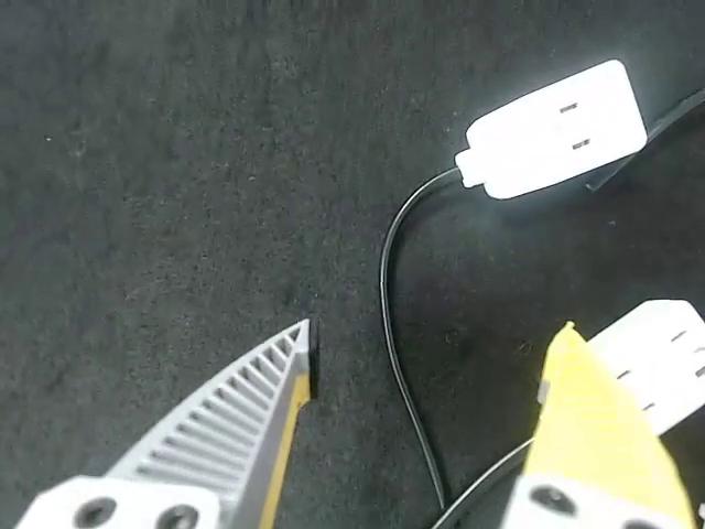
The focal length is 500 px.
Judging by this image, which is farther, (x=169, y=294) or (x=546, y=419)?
(x=169, y=294)

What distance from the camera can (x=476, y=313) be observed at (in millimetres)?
170

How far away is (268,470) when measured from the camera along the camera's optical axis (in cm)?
9.0

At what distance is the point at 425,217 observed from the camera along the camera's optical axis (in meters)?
0.17

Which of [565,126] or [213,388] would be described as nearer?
[213,388]

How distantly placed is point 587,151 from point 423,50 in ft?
0.22

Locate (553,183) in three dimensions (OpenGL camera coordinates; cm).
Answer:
(6.7, 2.4, -15.9)

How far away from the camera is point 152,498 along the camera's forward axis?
71mm

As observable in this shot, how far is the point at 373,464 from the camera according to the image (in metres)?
0.16

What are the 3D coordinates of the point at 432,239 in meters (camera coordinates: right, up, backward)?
(0.032, 0.006, -0.174)

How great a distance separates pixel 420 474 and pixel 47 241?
0.491 feet

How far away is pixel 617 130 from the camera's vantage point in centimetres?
15.6

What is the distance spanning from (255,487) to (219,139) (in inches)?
5.08

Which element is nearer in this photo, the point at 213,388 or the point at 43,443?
the point at 213,388

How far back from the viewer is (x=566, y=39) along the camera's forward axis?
0.600 ft

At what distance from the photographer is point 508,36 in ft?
0.60

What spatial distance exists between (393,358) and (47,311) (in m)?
0.12

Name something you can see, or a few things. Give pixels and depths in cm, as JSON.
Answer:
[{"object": "free socket", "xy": [556, 127], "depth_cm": 15.7}]
